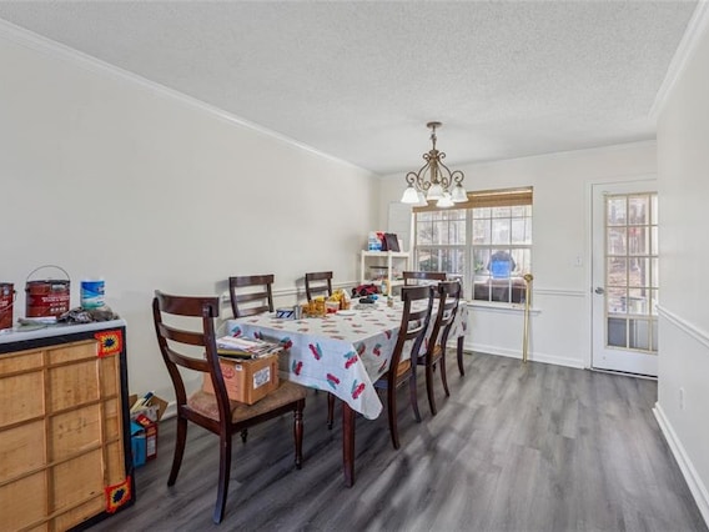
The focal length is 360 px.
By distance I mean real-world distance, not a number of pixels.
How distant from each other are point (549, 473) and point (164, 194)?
3.01 meters

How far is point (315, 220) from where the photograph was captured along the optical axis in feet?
13.2

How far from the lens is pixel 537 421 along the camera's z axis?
8.55 feet

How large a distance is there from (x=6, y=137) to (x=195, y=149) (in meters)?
1.09

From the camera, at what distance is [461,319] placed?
11.7ft

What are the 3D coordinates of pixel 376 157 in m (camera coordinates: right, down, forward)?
(0.26, -1.28, 4.26)

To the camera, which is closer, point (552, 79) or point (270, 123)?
point (552, 79)

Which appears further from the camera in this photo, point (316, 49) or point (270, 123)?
point (270, 123)

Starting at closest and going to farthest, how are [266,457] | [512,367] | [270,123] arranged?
[266,457] < [270,123] < [512,367]

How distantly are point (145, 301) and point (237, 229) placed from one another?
96 centimetres

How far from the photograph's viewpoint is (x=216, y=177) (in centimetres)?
294

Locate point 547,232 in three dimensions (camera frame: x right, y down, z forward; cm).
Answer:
(217, -37, 403)

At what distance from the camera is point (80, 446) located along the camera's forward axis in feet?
5.22

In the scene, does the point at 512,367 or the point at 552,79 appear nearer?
the point at 552,79

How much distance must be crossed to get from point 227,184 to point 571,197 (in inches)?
139

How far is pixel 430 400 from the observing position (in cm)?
271

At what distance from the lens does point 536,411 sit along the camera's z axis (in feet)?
9.10

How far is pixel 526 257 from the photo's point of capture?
427 cm

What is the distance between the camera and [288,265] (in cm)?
368

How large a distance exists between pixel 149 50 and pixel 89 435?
205 centimetres

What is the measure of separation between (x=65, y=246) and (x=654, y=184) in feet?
16.0

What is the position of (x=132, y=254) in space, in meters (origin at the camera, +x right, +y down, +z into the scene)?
(-1.47, -0.08, 2.41)

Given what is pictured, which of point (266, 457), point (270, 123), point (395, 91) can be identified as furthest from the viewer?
point (270, 123)
